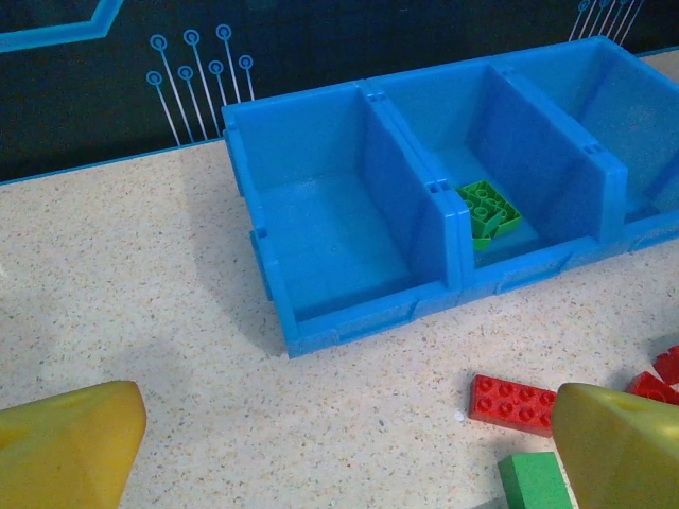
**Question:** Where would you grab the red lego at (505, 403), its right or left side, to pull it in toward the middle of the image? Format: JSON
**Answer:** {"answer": "left"}

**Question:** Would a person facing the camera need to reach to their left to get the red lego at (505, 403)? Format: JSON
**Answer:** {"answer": "yes"}

